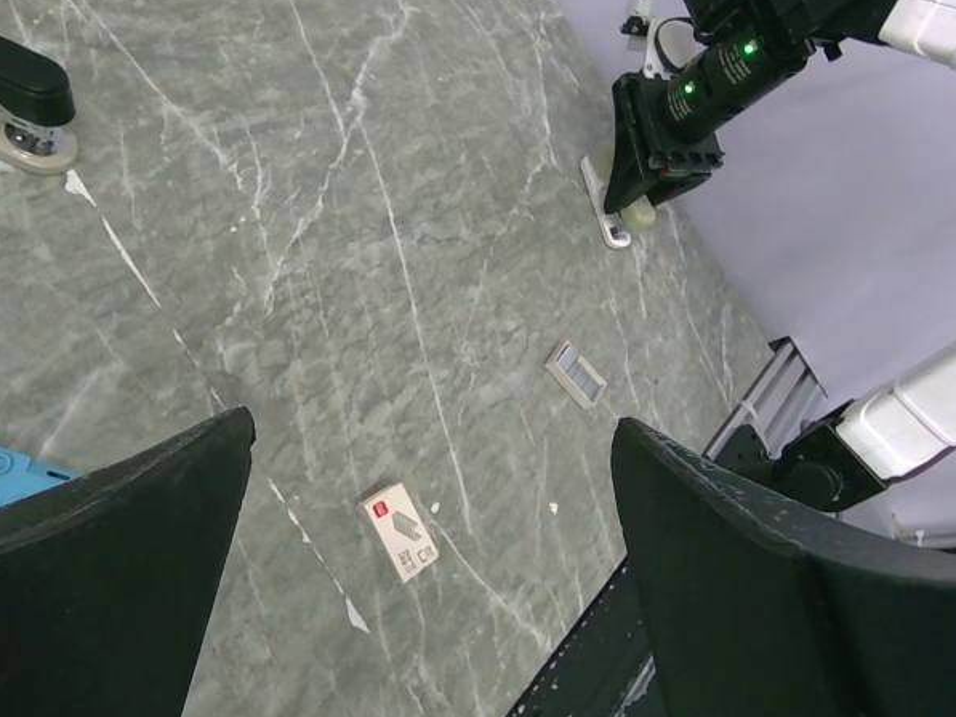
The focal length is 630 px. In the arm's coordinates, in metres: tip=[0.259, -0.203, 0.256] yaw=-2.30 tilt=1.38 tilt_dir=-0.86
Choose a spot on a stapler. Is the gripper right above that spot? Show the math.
Stapler: pixel (16, 125)
Going straight down, the gripper lands at: (195, 554)
Gap right in the image ≈ -0.140 m
Gap up in the image ≈ 0.211 m
Image right, in the arm's axes = (cos(yaw), sin(yaw)) = (cos(-2.30), sin(-2.30)) = (-0.666, -0.746)
Image up, in the arm's axes = (-sin(yaw), cos(yaw)) = (0.746, -0.666)
Move = gap right · image right + gap up · image up = -0.140 · (-0.666, -0.746) + 0.211 · (0.746, -0.666) = (0.251, -0.036) m
New position = tip + move = (0.259, -0.203) + (0.251, -0.036) = (0.510, -0.239) m
Length of the move = √(0.251² + (-0.036)²) = 0.254 m
Lined up (within 0.02 m)? 0.254 ≥ 0.02, so no
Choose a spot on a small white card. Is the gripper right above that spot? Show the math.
Small white card: pixel (412, 549)
Going straight down, the gripper lands at: (195, 554)
Gap right in the image ≈ 0.123 m
Gap up in the image ≈ 0.014 m
Image right, in the arm's axes = (cos(yaw), sin(yaw)) = (cos(-2.30), sin(-2.30)) = (-0.666, -0.746)
Image up, in the arm's axes = (-sin(yaw), cos(yaw)) = (0.746, -0.666)
Move = gap right · image right + gap up · image up = 0.123 · (-0.666, -0.746) + 0.014 · (0.746, -0.666) = (-0.071, -0.101) m
New position = tip + move = (0.259, -0.203) + (-0.071, -0.101) = (0.188, -0.304) m
Length of the move = √((-0.071)² + (-0.101)²) = 0.123 m
Lined up (within 0.02 m)? 0.123 ≥ 0.02, so no
